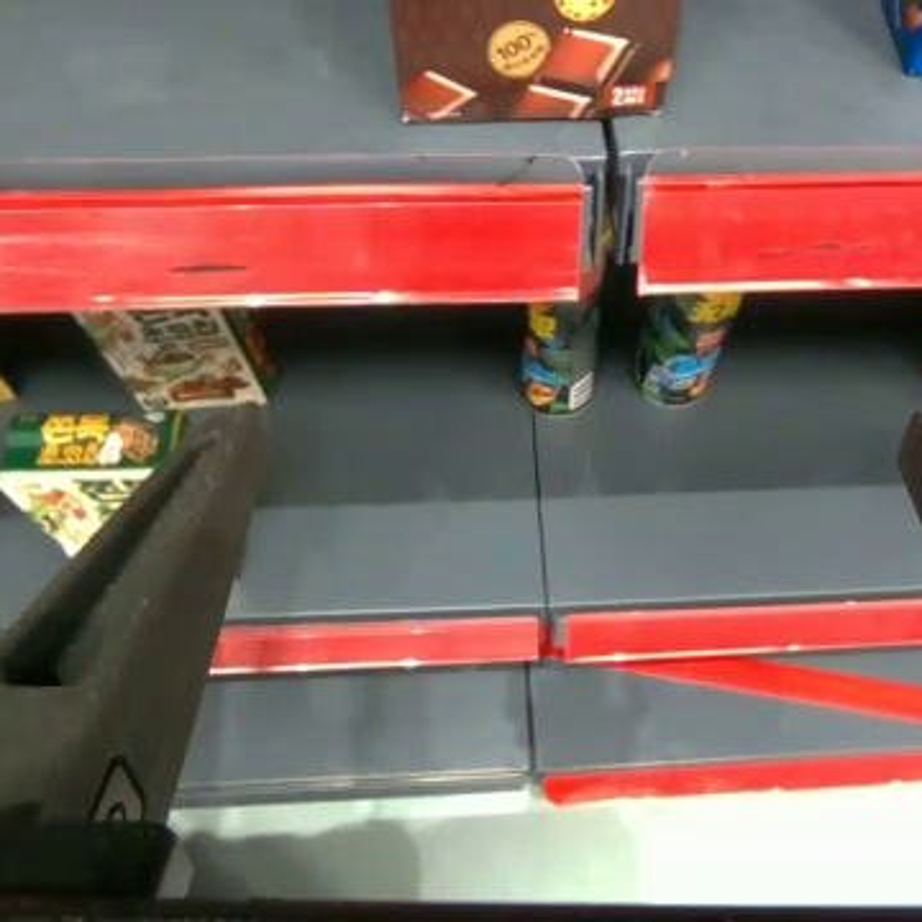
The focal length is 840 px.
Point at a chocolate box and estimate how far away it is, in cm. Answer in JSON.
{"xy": [500, 60], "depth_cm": 26.8}
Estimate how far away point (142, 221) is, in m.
0.28
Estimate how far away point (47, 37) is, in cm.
30.2
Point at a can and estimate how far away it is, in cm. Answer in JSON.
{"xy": [690, 318], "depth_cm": 60.3}
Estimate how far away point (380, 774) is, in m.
0.89
